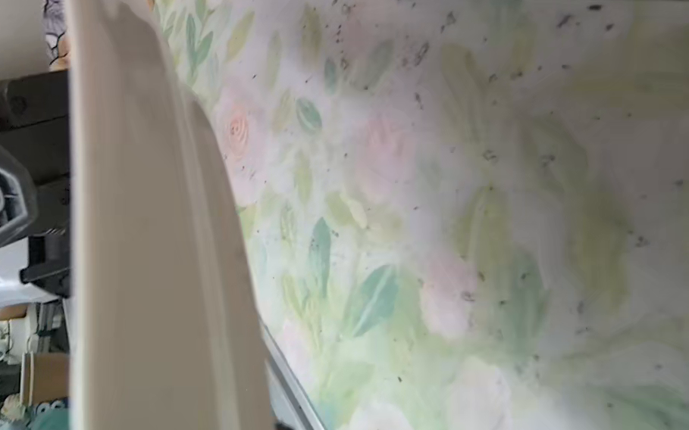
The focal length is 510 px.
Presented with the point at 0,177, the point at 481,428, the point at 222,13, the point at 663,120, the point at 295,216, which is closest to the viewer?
the point at 0,177

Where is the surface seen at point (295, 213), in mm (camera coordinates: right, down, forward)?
(-38, -1, 361)

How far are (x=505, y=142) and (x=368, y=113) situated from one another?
0.09 metres

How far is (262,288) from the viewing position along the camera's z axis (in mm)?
395

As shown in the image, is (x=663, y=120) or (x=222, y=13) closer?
(x=663, y=120)

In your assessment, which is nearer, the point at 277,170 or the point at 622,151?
the point at 622,151

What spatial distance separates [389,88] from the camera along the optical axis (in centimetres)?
29.1

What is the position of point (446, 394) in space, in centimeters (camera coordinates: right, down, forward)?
(4.4, 7.8, 26.7)

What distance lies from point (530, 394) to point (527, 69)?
124 mm

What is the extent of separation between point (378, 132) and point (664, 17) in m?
0.14

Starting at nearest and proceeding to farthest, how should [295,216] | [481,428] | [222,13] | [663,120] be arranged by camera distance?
1. [663,120]
2. [481,428]
3. [295,216]
4. [222,13]

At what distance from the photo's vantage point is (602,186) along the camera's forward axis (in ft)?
0.69

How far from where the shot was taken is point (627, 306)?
208mm

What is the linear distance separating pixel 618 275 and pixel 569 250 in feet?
0.06

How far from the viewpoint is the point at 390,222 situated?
0.29 metres

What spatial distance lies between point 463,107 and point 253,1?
233 millimetres

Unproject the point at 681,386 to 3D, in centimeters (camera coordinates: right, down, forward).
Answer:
(10.3, 4.9, 19.7)

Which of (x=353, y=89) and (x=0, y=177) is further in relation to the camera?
(x=353, y=89)

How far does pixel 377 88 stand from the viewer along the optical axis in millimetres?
298

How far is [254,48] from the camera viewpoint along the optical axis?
1.328ft

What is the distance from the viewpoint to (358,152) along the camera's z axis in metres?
0.31

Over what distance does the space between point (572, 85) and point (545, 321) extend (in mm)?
87

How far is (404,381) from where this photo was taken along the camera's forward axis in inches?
11.31
